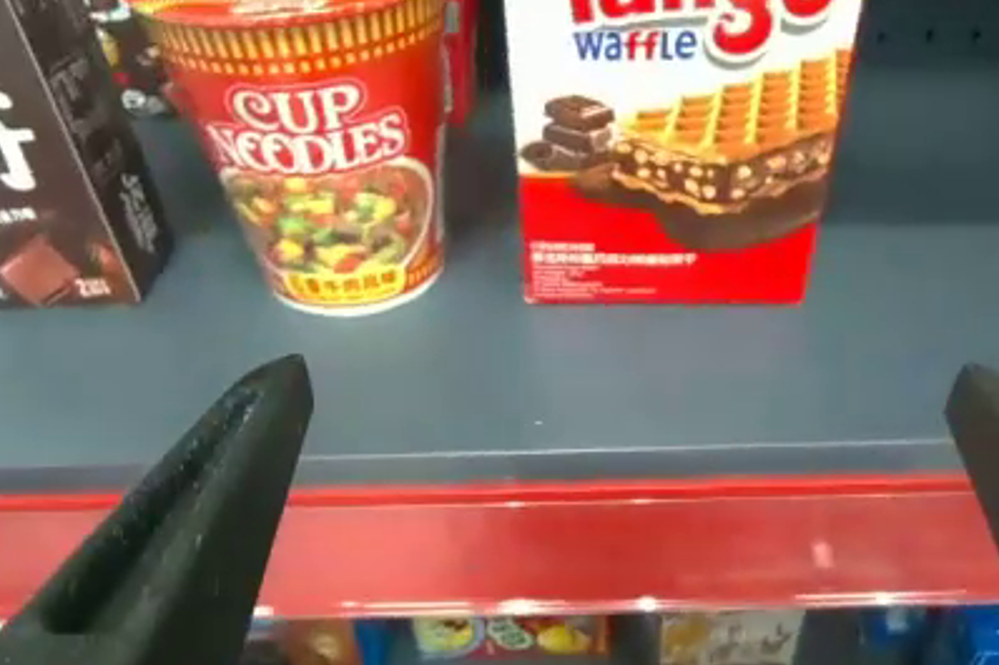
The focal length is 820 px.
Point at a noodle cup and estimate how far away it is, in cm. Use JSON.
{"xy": [304, 136], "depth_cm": 23.0}
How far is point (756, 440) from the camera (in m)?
0.234
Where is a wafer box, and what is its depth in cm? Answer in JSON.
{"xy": [689, 136], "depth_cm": 24.1}
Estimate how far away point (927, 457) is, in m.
0.235
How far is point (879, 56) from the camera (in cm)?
44.0
